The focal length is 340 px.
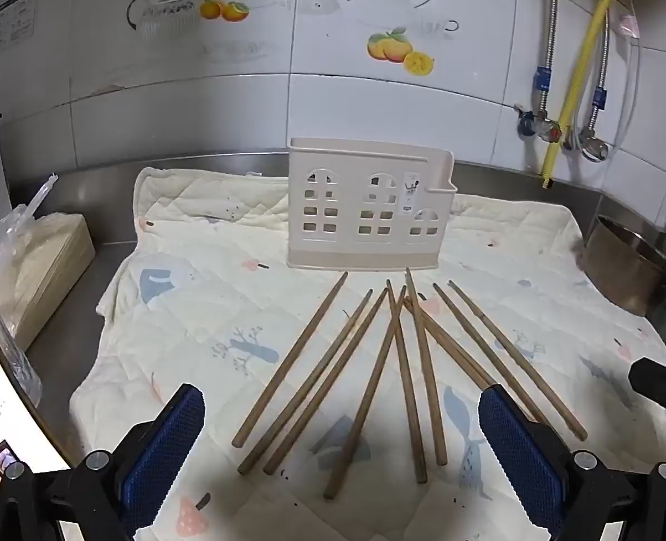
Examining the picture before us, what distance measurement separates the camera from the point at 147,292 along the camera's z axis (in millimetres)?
328

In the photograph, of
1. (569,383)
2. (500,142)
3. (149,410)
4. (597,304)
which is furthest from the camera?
(500,142)

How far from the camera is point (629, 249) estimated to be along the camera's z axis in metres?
0.345

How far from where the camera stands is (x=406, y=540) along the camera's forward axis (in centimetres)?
15.5

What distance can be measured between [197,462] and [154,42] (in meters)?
0.480

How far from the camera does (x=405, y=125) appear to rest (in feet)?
1.507

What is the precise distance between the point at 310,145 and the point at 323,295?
172 mm

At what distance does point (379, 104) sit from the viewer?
1.435ft

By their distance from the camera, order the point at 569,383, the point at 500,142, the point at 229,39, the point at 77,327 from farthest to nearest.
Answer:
the point at 500,142, the point at 229,39, the point at 77,327, the point at 569,383

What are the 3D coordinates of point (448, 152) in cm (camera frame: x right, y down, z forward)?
(14.1, -14.8, 38.9)

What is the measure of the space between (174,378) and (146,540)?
0.137 metres

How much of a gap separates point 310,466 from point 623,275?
486 mm

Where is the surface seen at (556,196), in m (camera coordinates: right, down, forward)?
(0.416, -0.146, 0.531)

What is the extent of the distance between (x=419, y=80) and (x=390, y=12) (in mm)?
111

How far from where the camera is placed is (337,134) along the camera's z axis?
454 mm

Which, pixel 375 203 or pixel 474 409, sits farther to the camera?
pixel 375 203

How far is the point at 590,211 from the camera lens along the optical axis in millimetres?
558

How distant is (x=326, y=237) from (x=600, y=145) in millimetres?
494

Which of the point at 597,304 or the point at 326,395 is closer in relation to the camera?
the point at 326,395

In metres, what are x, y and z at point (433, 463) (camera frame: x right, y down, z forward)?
(0.069, 0.134, 0.202)

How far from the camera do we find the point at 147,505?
0.192ft

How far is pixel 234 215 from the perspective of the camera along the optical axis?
1.436 ft

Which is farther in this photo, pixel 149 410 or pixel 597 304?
pixel 597 304
